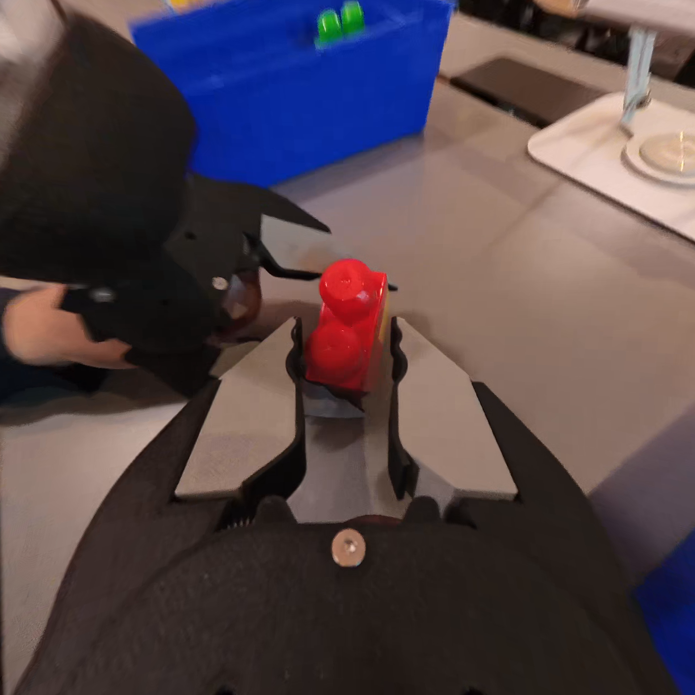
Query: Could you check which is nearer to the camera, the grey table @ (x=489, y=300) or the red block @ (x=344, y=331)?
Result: The red block.
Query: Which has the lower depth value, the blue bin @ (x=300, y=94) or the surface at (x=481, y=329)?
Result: The surface at (x=481, y=329).
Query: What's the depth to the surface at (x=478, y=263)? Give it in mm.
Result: 251 millimetres.
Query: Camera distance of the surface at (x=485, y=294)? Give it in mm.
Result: 235 millimetres.
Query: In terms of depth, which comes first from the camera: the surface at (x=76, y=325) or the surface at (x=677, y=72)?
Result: The surface at (x=76, y=325).
